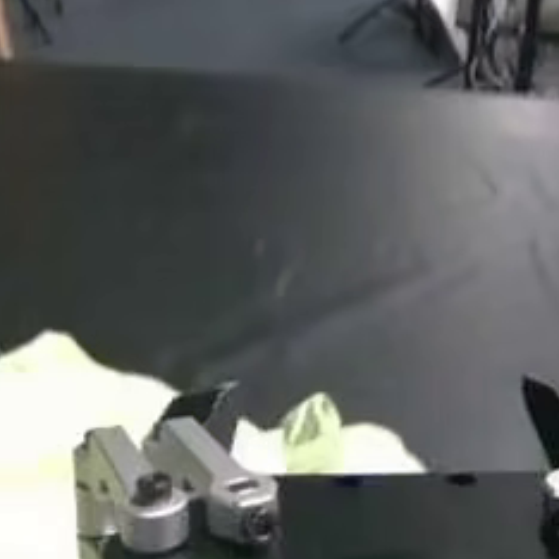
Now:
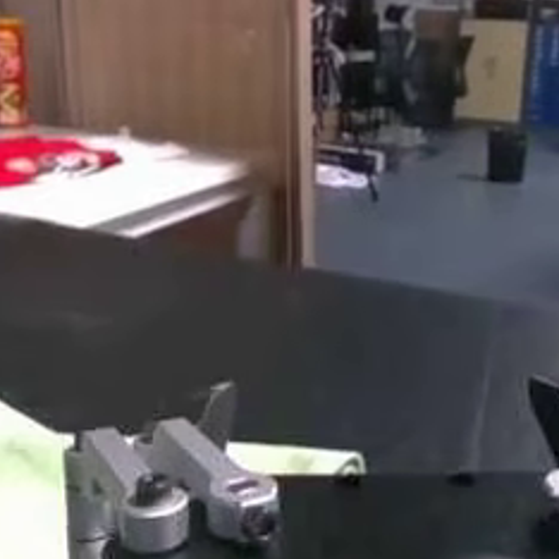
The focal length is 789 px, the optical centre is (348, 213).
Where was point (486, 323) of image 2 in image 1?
[111, 94]
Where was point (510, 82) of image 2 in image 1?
out of view
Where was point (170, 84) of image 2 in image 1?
out of view
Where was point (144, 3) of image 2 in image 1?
out of view
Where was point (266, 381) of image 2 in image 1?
out of view
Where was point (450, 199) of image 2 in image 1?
out of view
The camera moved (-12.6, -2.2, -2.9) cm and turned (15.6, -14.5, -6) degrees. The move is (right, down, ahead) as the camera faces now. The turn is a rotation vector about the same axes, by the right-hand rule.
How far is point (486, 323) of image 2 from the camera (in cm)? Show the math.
In image 1: (111, 94)
Lens distortion: small
Without the rotation = (111, 94) rotated by (-15.6, 14.5, 6) degrees = (321, 299)
Disparity in x = 321 − 486 = -165 px
Pixels from centre = 321 − 348 = -27 px
Depth = (focal length × move right − pixels from centre × move ahead) / disparity = (789 × (-12.6) − (-27) × (-2.9)) / (-165) = (-9941.4 − 78.3) / (-165) = -10019.7 / (-165) = 60.7 cm
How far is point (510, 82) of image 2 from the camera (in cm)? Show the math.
In image 1: out of view, so can't triangulate
Depth ≈ 760.0 cm
